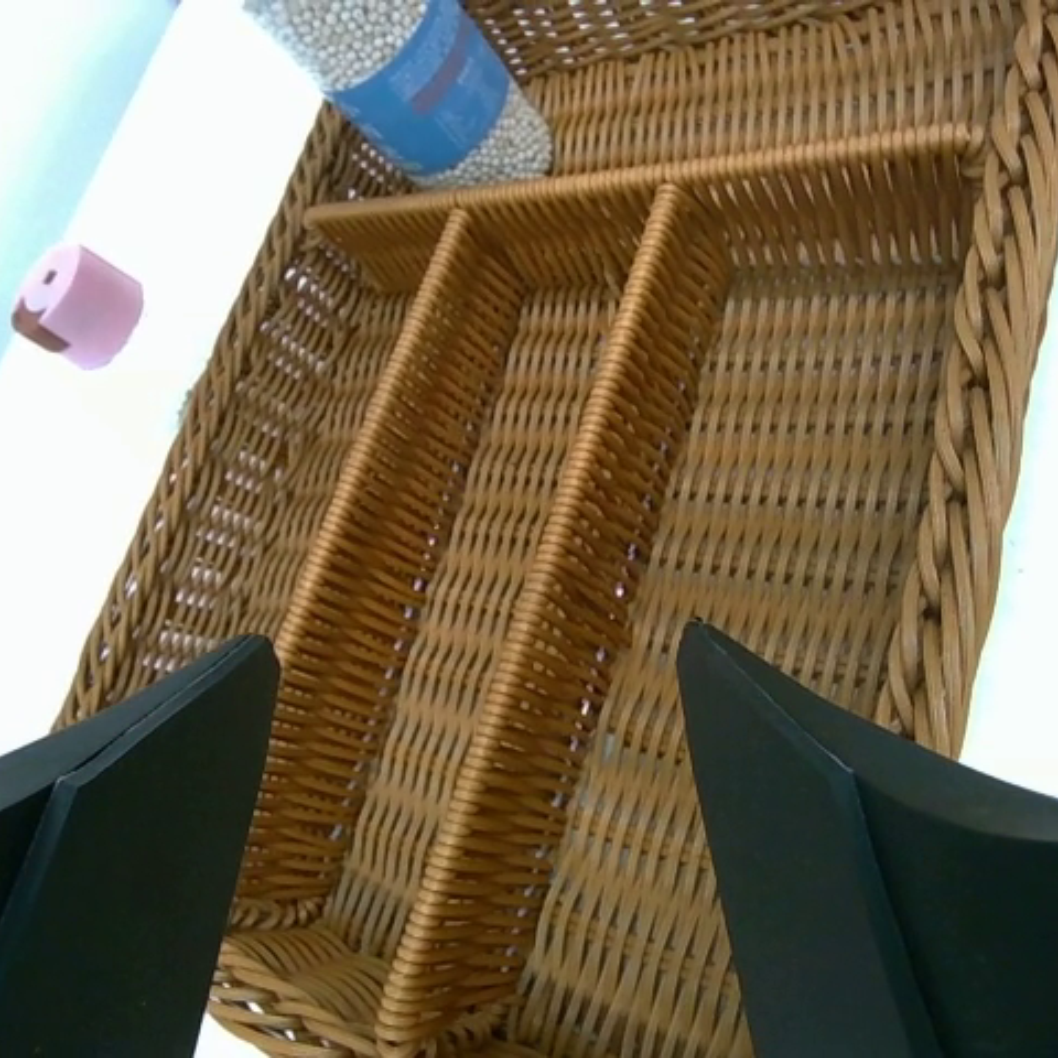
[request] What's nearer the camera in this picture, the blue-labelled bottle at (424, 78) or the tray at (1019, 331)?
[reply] the tray
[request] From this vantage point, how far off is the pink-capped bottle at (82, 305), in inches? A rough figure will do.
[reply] ~14 in
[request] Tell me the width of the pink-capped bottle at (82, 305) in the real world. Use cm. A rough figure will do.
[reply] ~5 cm
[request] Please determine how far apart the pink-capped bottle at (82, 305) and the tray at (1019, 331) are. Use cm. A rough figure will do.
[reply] ~34 cm
